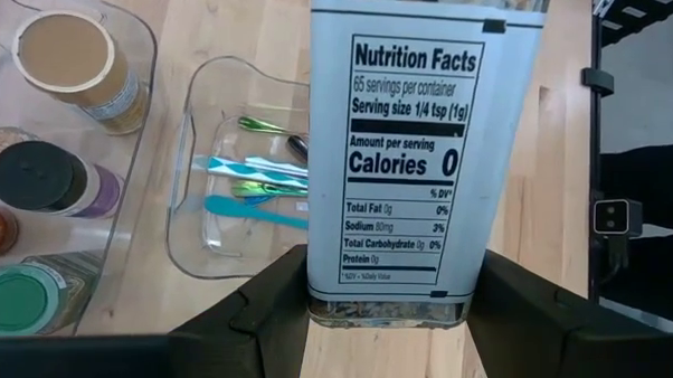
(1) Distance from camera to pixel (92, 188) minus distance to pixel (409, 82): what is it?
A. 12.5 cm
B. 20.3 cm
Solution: B
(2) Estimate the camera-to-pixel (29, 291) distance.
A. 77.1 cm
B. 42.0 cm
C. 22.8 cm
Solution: C
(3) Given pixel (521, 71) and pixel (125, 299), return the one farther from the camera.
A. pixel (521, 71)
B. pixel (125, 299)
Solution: B
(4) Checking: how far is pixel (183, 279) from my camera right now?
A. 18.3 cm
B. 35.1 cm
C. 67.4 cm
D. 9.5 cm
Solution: B
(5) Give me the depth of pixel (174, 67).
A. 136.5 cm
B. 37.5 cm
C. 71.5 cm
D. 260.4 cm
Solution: B
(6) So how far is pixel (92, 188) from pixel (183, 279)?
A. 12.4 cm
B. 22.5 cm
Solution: A
